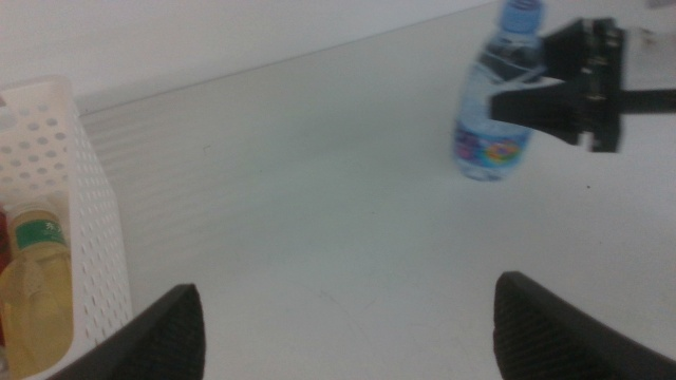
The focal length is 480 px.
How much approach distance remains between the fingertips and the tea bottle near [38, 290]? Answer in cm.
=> 20.0 centimetres
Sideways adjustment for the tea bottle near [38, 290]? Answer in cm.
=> Left by 22.1 centimetres
